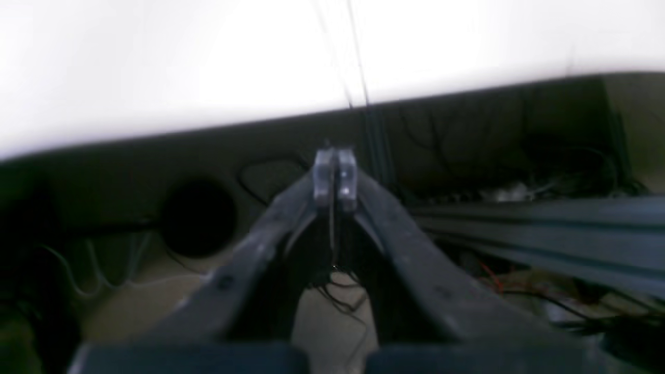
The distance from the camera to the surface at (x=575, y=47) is 18.5 cm.
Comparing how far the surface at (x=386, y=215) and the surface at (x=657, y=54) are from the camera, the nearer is the surface at (x=386, y=215).
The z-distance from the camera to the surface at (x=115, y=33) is 15.3 cm.
